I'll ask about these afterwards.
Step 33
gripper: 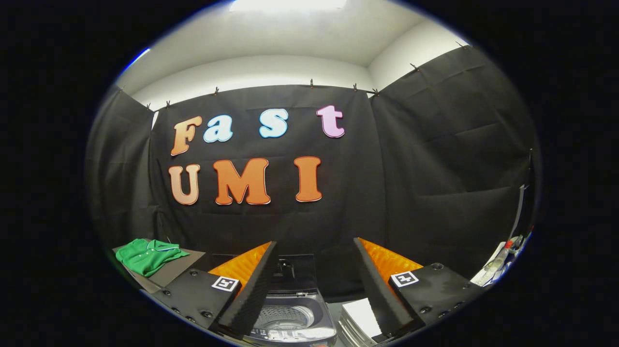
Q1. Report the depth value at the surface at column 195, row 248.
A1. ~92.8 cm

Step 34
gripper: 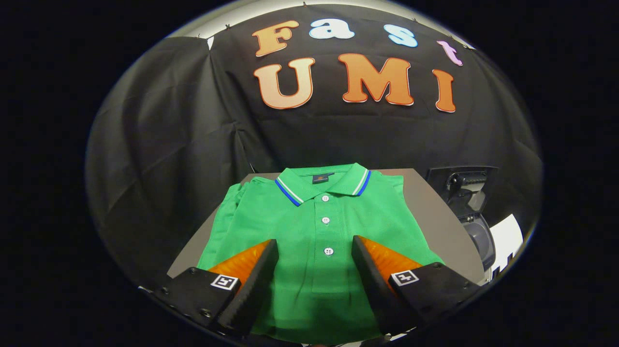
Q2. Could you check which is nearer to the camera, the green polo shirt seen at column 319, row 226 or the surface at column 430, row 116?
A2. the green polo shirt seen at column 319, row 226

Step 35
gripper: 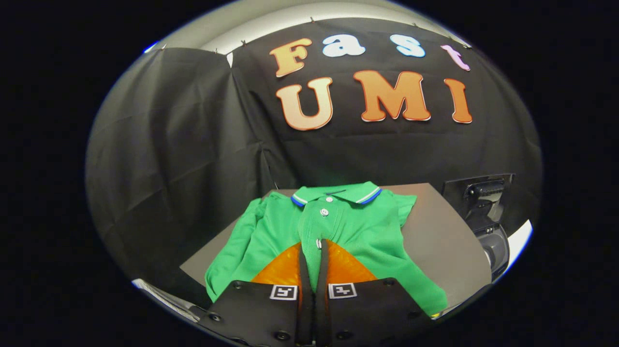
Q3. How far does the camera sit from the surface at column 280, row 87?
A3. ~80.4 cm

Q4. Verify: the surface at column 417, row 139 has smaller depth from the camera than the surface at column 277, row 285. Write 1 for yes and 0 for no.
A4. 0

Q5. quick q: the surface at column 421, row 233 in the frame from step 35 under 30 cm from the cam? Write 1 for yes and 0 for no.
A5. 1

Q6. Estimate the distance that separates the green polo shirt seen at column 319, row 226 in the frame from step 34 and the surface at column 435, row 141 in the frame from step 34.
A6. ~96.9 cm

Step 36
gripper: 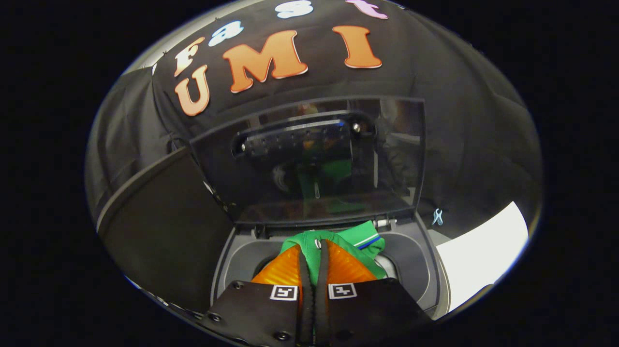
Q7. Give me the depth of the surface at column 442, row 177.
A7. ~71.8 cm

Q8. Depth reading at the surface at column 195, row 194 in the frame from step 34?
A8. ~65.4 cm

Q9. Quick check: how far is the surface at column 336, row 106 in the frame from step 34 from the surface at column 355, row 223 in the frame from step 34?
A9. ~76.0 cm

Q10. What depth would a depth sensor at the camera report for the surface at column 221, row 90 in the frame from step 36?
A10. ~59.9 cm

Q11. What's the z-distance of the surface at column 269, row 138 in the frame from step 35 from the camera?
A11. ~98.5 cm

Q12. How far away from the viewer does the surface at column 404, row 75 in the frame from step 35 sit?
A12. ~56.3 cm

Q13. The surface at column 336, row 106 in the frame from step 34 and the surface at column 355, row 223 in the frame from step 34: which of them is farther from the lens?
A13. the surface at column 336, row 106 in the frame from step 34

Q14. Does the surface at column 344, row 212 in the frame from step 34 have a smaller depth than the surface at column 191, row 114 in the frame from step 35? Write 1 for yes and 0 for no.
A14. 1

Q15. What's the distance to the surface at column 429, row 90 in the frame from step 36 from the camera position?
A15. ~48.5 cm

